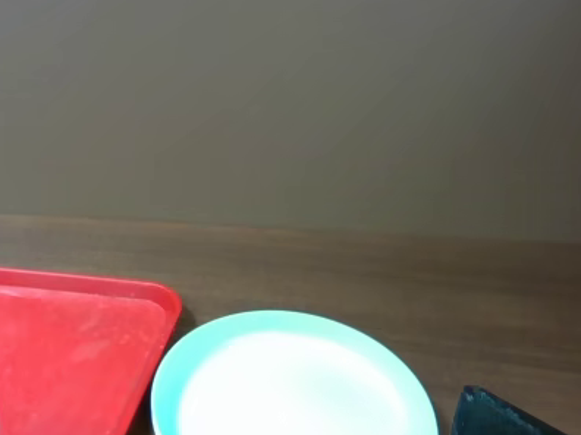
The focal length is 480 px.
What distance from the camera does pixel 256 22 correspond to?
0.539 metres

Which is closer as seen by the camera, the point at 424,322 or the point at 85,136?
the point at 424,322

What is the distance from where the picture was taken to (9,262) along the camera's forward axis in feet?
1.655

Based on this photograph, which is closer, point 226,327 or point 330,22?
point 226,327

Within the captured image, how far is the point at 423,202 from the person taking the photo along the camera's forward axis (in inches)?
24.32

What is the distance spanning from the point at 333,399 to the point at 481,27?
42.2 centimetres

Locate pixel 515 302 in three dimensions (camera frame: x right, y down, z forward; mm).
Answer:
(217, 84, 494)

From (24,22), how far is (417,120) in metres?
0.482

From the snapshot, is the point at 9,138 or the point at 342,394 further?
the point at 9,138

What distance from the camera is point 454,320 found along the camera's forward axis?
0.459m

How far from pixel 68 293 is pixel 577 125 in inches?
22.88

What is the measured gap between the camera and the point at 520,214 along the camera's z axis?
0.621m

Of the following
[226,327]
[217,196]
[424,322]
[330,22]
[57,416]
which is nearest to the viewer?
[57,416]

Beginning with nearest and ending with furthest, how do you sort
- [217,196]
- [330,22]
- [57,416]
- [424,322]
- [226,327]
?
[57,416], [226,327], [424,322], [330,22], [217,196]

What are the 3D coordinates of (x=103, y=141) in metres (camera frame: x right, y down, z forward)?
(-0.244, -0.100, 0.597)

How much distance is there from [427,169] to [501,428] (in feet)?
1.774

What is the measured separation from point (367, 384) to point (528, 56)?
0.405 metres

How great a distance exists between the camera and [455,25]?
21.26 inches

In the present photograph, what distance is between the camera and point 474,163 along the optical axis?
1.964 feet

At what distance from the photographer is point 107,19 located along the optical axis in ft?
1.764

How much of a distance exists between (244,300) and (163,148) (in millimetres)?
247

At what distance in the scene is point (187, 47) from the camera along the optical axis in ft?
1.805

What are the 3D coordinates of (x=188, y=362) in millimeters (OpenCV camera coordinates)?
(-75, 107, 339)
